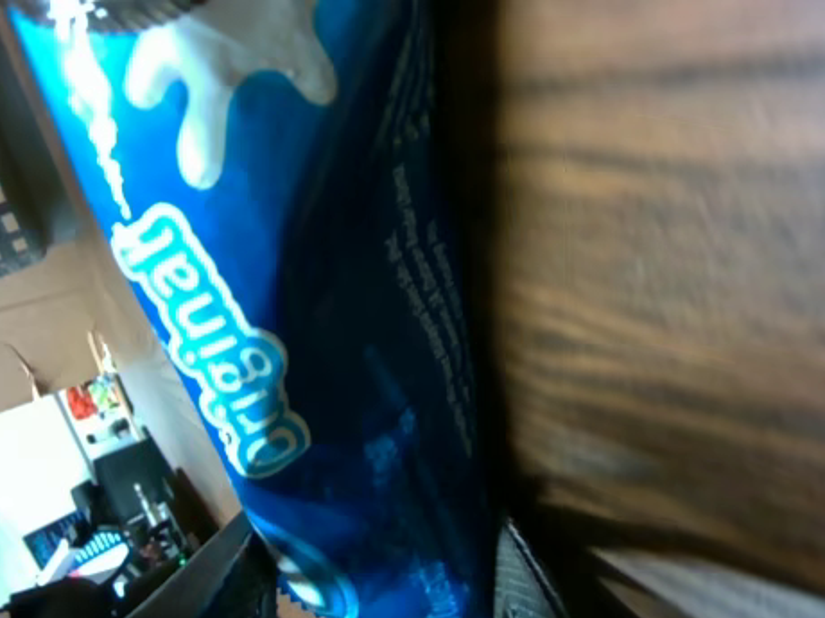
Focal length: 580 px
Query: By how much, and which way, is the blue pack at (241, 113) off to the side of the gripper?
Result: left by 13 mm
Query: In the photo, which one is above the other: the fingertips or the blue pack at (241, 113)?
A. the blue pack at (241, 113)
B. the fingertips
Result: A
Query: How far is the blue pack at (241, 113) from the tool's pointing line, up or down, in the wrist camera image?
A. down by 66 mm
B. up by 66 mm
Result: B
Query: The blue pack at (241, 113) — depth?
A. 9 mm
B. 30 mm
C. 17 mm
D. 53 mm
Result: D
